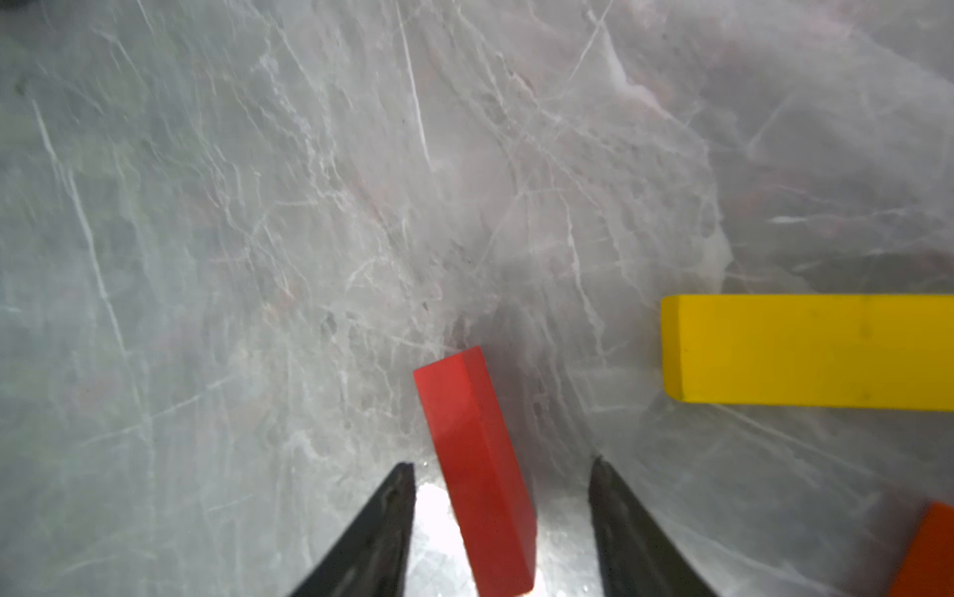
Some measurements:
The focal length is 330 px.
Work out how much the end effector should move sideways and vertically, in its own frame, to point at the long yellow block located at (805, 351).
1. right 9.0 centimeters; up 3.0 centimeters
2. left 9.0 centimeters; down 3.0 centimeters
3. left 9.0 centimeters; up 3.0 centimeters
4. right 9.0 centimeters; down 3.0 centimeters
1.
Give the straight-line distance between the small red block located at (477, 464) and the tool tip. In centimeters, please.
1.0 centimeters
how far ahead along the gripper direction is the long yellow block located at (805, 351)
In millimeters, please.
17 millimeters
